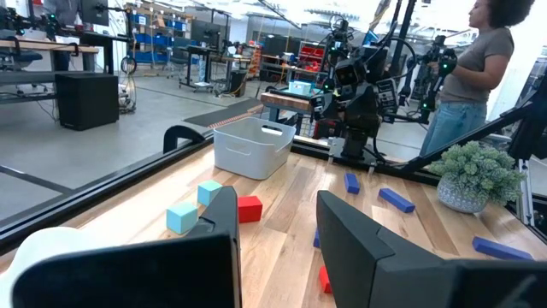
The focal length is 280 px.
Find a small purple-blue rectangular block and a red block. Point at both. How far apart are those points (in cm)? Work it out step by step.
Small purple-blue rectangular block: pixel (403, 204), depth ~ 54.0 cm
Red block: pixel (249, 204), depth ~ 41.6 cm
Offset in the image plane ~ 29.0 cm
Depth offset = 54.0 - 41.6 = 12.4 cm
Straight-line distance = sqrt(offset in the image plane**2 + depth offset**2) = sqrt(29.0**2 + 12.4**2) = 31.5 cm
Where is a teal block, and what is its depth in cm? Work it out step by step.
Position in the image: (209, 187)
Edge pixels: (200, 203), (213, 181)
Size in the image = sqrt((213 - 200)**2 + (203 - 181)**2) = 26 px
Real size ~ 4.1 cm
Depth = focal length * real size / size in the image = 280 * 4.1 / 26 = 44.2 cm
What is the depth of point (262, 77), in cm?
457.2
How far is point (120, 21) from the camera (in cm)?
336.1
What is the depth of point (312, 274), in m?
0.340
